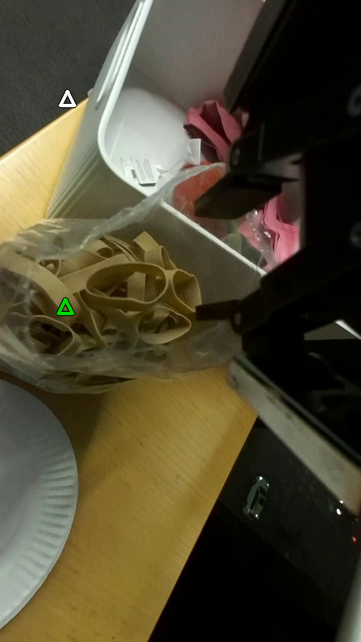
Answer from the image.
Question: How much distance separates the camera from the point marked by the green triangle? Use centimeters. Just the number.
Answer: 22.0

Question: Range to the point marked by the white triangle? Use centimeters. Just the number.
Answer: 135.8

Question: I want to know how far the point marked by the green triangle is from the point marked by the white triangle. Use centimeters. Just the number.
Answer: 144.0

